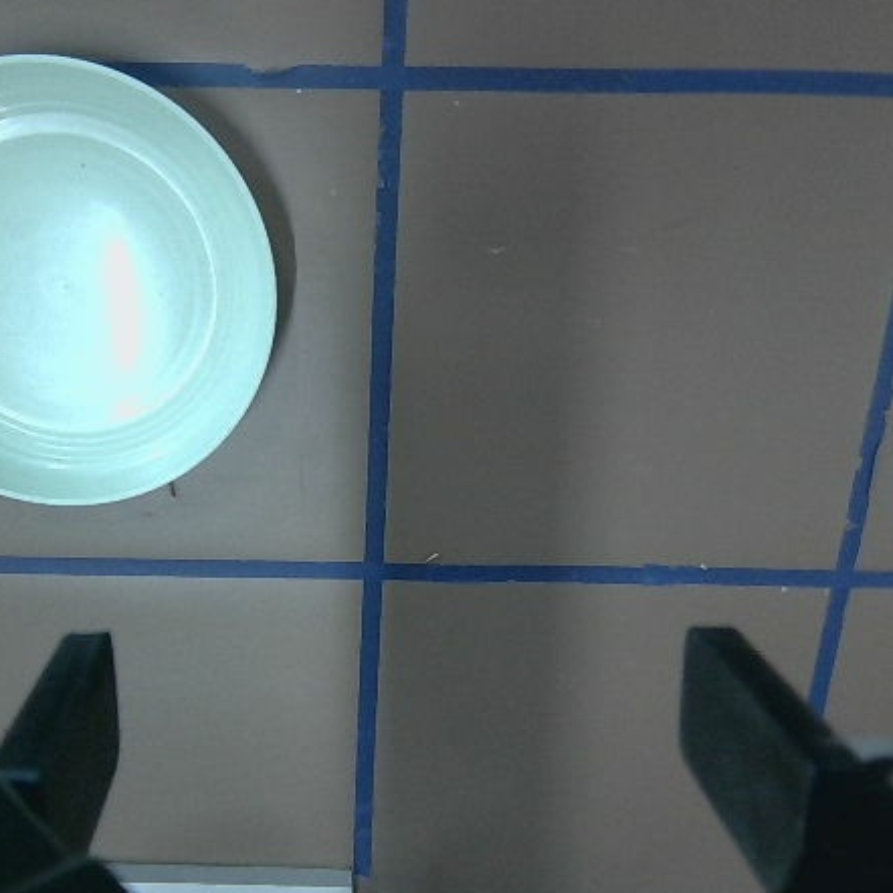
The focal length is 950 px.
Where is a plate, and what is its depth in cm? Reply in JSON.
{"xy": [55, 291], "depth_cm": 42.9}
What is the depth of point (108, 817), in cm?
52.9
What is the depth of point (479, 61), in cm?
40.1
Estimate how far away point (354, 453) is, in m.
0.458
